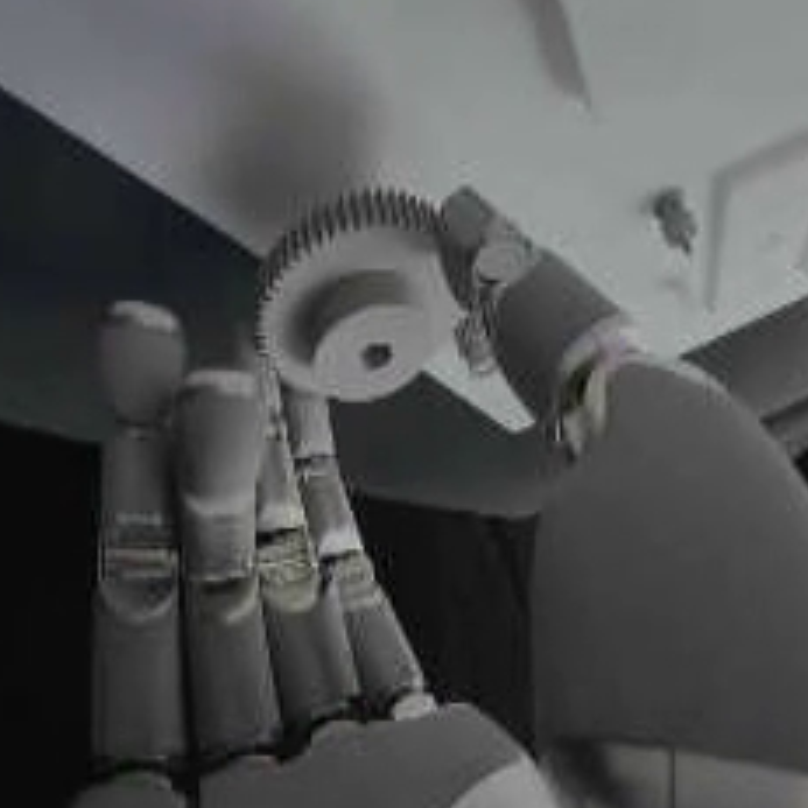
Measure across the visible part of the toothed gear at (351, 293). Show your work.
Physical size ≈ 5.2 cm
Edges: (329, 202), (376, 395)
Apparent size = √((376 - 329)² + (395 - 202)²) = 199 px
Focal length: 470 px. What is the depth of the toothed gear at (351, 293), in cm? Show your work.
Depth = focal length × physical size / apparent size = 470 × 5.2 / 199 = 12.3 cm
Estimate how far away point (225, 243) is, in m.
0.15
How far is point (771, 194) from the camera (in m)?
0.17
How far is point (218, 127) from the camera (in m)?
0.11
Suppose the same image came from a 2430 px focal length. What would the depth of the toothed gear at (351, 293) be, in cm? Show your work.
Depth = focal length × physical size / apparent size = 2430 × 5.2 / 199 = 63.5 cm
